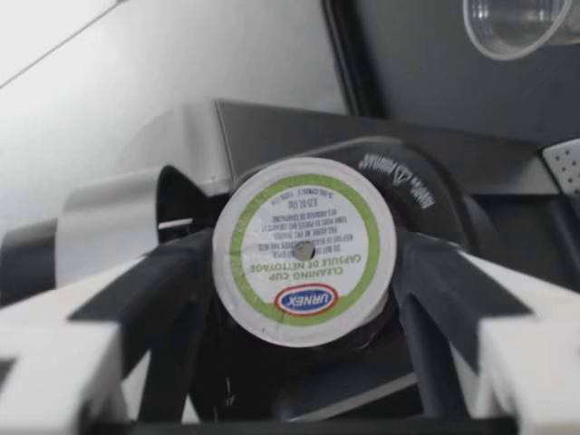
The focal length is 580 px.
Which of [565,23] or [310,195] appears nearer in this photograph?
[310,195]

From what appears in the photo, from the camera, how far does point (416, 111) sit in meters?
0.56

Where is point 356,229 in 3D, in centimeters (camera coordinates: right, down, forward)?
(1.0, 0.3, 11.7)

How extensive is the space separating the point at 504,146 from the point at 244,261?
12.55 inches

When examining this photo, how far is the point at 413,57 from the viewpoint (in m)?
0.56

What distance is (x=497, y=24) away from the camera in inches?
15.95

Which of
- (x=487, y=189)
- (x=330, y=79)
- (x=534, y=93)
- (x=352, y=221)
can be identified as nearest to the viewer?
(x=352, y=221)

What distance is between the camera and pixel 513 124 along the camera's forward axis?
1.500 feet

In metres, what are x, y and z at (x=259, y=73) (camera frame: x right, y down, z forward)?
(-0.057, -0.165, 0.676)

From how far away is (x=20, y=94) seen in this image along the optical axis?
2.087ft

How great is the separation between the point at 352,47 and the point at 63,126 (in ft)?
1.07

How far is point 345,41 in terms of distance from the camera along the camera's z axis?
0.65m

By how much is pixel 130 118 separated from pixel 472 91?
36.6cm

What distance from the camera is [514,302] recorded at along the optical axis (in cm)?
7.5

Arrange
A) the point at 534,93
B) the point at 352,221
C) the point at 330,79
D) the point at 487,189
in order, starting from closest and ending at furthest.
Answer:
the point at 352,221
the point at 487,189
the point at 534,93
the point at 330,79

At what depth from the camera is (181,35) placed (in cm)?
67.2

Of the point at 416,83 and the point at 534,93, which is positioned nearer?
the point at 534,93

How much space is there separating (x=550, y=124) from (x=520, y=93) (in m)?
0.04

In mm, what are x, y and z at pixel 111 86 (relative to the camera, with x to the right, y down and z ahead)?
(-219, -143, 643)

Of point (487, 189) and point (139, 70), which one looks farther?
point (139, 70)

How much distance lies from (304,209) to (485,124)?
0.40m

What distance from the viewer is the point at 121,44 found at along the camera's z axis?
65.6cm

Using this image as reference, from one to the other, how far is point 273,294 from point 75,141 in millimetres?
571
